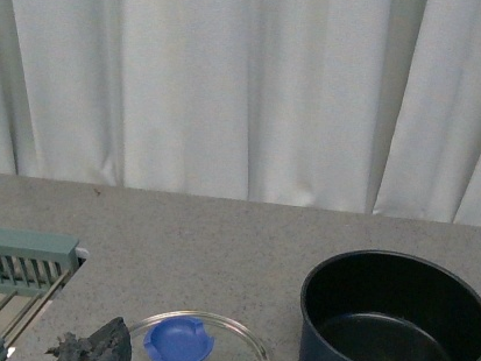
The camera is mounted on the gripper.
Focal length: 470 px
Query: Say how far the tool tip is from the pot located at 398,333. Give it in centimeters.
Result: 41.3
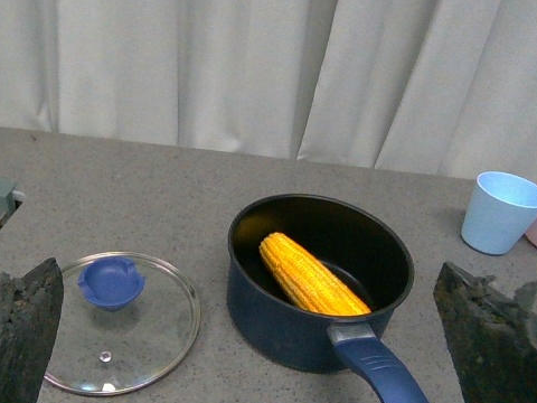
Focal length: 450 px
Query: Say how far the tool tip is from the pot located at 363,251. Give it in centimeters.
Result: 39.8
